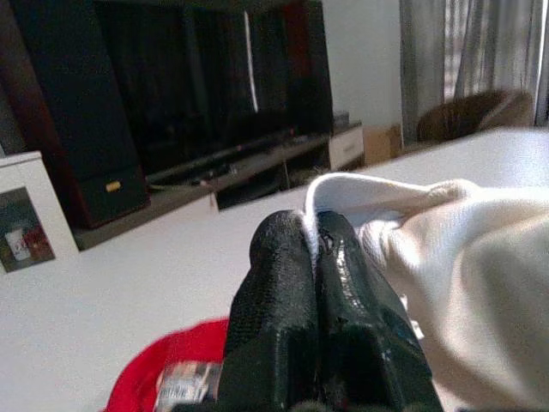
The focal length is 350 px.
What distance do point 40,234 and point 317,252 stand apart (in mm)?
1052

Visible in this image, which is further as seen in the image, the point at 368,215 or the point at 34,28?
the point at 34,28

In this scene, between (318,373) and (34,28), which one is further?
(34,28)

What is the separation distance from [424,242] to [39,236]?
41.75 inches

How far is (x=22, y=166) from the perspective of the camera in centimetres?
87.3

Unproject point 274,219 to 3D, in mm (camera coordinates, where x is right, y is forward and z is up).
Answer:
(-1, 83, -4)

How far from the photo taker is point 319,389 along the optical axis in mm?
62

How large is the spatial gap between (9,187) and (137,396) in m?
0.862

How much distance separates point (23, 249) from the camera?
910 millimetres

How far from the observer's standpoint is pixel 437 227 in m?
0.093

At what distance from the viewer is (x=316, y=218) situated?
85 millimetres

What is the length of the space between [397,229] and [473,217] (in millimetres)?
19

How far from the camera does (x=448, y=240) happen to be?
0.091 meters

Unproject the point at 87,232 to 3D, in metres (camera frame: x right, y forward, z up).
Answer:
(-0.558, 1.005, -0.086)

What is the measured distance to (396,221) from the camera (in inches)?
3.90

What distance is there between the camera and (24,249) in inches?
35.86

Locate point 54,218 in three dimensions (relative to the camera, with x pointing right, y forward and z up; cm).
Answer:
(-59.8, 92.1, -4.3)

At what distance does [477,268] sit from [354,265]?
0.041 m

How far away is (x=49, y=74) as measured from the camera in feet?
2.962

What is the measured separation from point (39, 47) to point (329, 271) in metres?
1.100

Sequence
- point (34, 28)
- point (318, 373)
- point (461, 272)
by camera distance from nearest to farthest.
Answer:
point (318, 373)
point (461, 272)
point (34, 28)

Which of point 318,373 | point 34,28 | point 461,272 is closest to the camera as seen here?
point 318,373

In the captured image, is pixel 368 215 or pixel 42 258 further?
pixel 42 258
